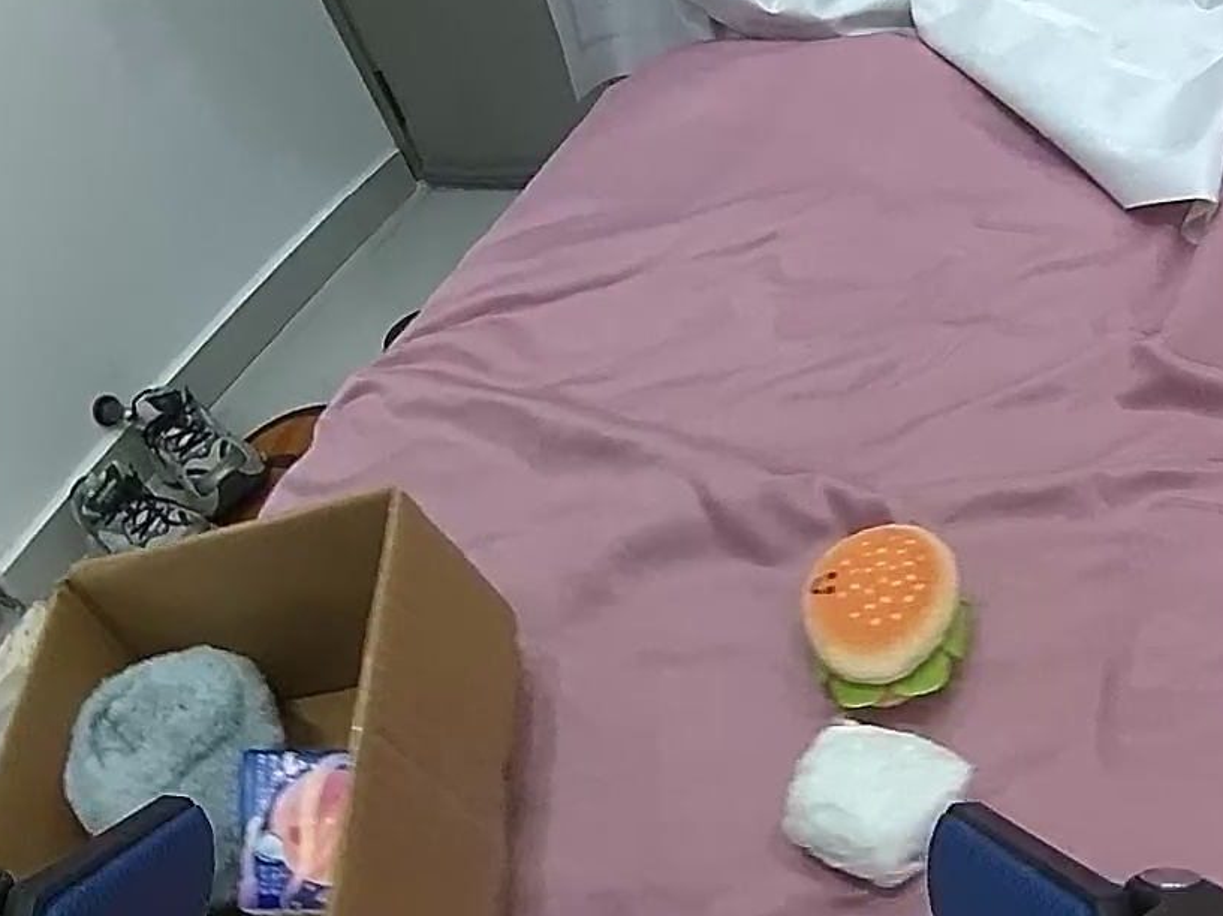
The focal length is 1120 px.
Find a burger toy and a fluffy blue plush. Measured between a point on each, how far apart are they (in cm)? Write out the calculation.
Burger toy: pixel (880, 602), depth ~ 32.1 cm
Fluffy blue plush: pixel (174, 725), depth ~ 34.3 cm
Difference in the image plane ~ 22.3 cm
Depth difference = 34.3 - 32.1 = 2.2 cm
Distance = sqrt(difference in the image plane**2 + depth difference**2) = sqrt(22.3**2 + 2.2**2) = 22.4 cm
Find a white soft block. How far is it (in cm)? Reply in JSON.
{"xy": [864, 798], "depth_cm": 28.7}
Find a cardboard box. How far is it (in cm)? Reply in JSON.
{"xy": [382, 642], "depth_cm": 30.2}
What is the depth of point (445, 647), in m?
0.33
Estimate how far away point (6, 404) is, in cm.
129.3
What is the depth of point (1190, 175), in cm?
40.0
